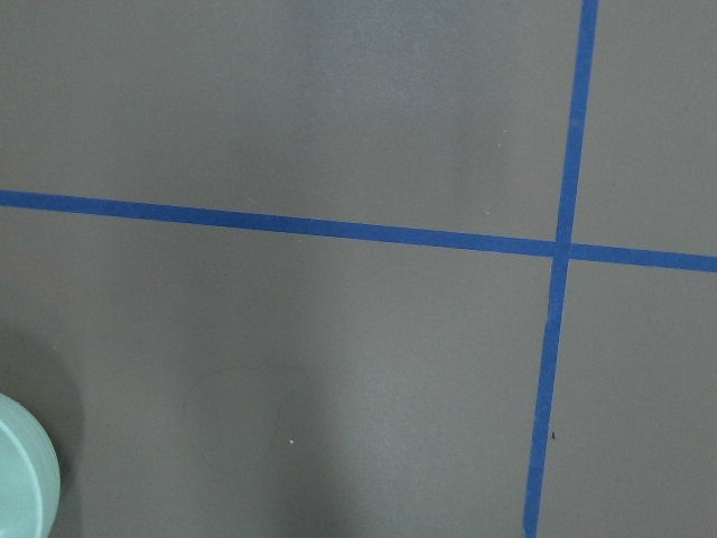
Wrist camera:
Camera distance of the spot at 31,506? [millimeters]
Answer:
Around 317 mm
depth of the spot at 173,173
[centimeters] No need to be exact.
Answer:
Around 32 cm
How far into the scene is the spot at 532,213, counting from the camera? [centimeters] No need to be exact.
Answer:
Around 32 cm
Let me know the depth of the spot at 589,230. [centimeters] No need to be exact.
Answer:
Around 33 cm
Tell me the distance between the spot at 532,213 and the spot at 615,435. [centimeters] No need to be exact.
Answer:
Around 15 cm
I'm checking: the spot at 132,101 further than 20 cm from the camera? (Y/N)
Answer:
Y
